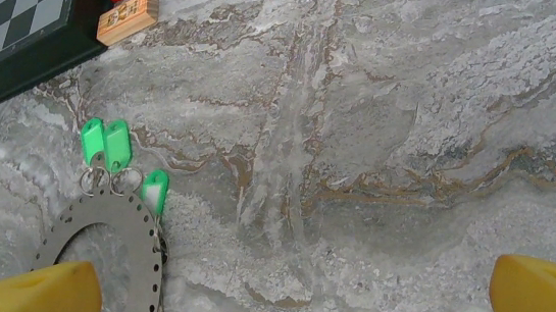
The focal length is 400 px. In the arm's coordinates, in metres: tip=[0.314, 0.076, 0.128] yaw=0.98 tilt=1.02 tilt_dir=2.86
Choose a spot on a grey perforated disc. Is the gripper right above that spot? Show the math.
Grey perforated disc: at (128, 214)
Going straight down, the gripper lands at: (405, 308)
Error right in the image: about -0.174 m
Error up in the image: about 0.065 m
Image right, in the arm's axes = (cos(yaw), sin(yaw)) = (cos(0.98), sin(0.98)) = (0.557, 0.830)
Image up, in the arm's axes = (-sin(yaw), cos(yaw)) = (-0.830, 0.557)
Move = error right * image right + error up * image up = -0.174 * (0.557, 0.830) + 0.065 * (-0.830, 0.557) = (-0.151, -0.108) m
Goal = tip + move = (0.314, 0.076) + (-0.151, -0.108) = (0.163, -0.032) m
Distance to move = sqrt((-0.151)^2 + (-0.108)^2) = 0.186 m
Lined up (within 0.02 m)? 0.186 >= 0.02, so no
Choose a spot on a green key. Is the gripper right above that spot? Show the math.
Green key: at (116, 135)
Going straight down, the gripper lands at: (405, 308)
Error right in the image: about -0.203 m
Error up in the image: about 0.135 m
Image right, in the arm's axes = (cos(yaw), sin(yaw)) = (cos(0.98), sin(0.98)) = (0.557, 0.830)
Image up, in the arm's axes = (-sin(yaw), cos(yaw)) = (-0.830, 0.557)
Move = error right * image right + error up * image up = -0.203 * (0.557, 0.830) + 0.135 * (-0.830, 0.557) = (-0.225, -0.093) m
Goal = tip + move = (0.314, 0.076) + (-0.225, -0.093) = (0.089, -0.017) m
Distance to move = sqrt((-0.225)^2 + (-0.093)^2) = 0.243 m
Lined up (within 0.02 m)? 0.243 >= 0.02, so no
